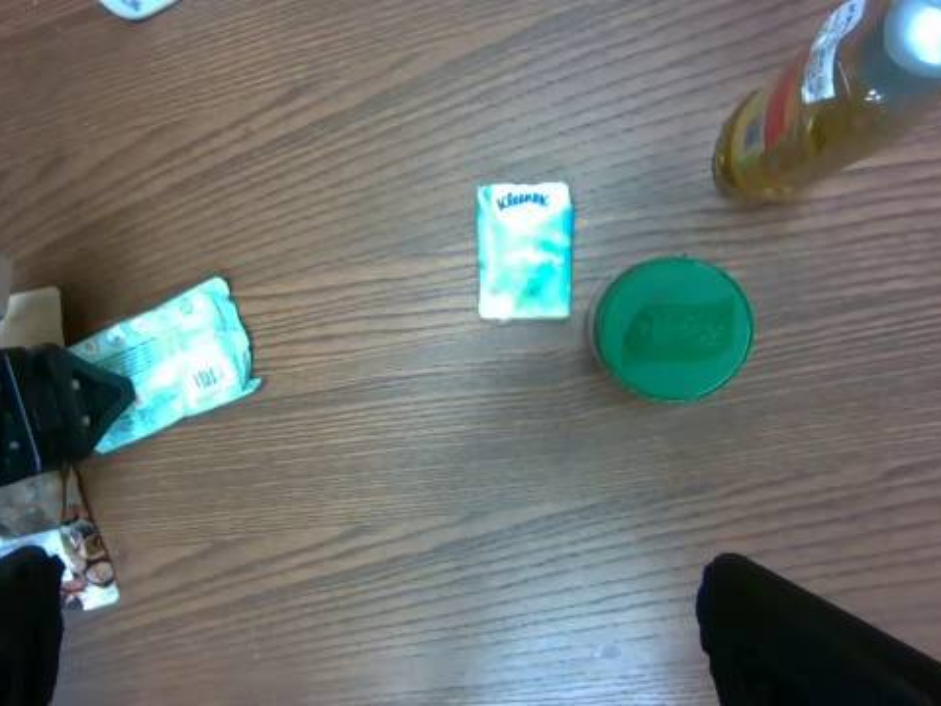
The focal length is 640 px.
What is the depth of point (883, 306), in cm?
33.7
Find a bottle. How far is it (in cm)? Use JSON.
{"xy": [857, 89], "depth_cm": 21.4}
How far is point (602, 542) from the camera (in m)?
0.378
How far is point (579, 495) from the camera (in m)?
0.379
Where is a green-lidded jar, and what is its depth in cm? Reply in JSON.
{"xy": [669, 324], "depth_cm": 28.3}
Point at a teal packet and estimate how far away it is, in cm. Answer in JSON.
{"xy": [177, 346], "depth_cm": 41.2}
